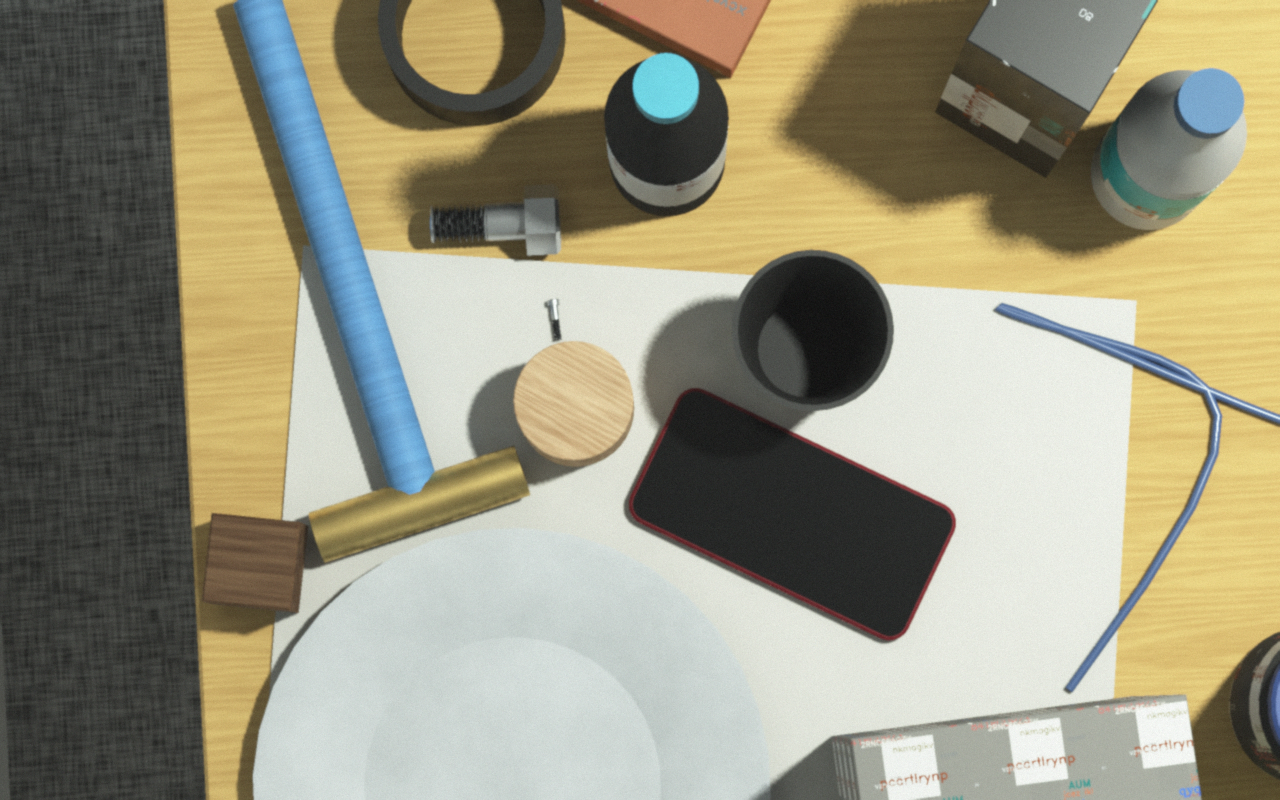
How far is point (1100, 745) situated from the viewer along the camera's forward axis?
1725 mm

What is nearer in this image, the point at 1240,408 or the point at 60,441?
the point at 1240,408

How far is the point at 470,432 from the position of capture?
6.417 feet

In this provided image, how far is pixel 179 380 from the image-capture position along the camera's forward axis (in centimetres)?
275.7

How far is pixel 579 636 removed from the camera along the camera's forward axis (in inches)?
76.39

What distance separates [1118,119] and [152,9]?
1104mm

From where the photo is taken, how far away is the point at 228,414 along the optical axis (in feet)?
6.429

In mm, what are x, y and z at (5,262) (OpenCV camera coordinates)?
(-460, -100, 2765)

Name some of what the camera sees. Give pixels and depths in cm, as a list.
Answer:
- cylinder [574,403]: 190.5 cm

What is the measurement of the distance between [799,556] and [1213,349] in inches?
9.40

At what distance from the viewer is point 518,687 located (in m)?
1.941

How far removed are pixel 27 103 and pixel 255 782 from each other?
975 millimetres

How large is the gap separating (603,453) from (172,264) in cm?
91.9

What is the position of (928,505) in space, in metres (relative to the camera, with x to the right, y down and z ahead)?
(0.147, 0.054, 1.942)

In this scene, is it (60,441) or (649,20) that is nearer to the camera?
(649,20)

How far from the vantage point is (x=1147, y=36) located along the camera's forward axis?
1.971 m

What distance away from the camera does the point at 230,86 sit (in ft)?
6.475
